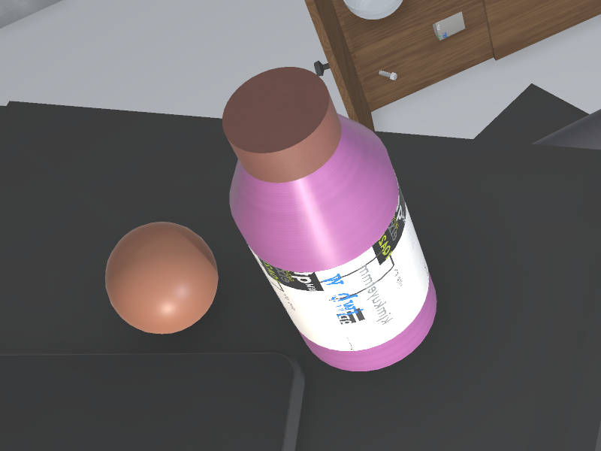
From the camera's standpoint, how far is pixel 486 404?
12.83 inches

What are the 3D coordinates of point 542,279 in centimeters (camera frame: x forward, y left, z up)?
(34.6, -8.1, -1.8)

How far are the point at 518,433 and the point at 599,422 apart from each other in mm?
24

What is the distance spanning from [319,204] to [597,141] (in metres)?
0.38

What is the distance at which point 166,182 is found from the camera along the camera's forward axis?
42.0 cm

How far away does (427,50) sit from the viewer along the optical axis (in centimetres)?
232.0

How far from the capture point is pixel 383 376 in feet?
1.12

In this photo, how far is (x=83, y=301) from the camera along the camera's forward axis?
39.6 cm

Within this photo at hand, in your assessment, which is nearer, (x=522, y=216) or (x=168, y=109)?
(x=522, y=216)

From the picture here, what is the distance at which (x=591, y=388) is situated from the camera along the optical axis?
318mm

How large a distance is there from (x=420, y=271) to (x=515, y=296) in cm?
3.9

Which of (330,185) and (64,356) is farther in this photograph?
(64,356)

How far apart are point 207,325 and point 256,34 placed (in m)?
2.22

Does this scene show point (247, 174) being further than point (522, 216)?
No

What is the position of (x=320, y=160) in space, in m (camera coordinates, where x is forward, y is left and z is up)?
(0.274, -0.005, 0.017)

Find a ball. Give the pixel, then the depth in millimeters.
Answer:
[161, 277], 346 millimeters

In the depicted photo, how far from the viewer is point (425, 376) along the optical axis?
0.34 m

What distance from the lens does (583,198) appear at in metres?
0.36
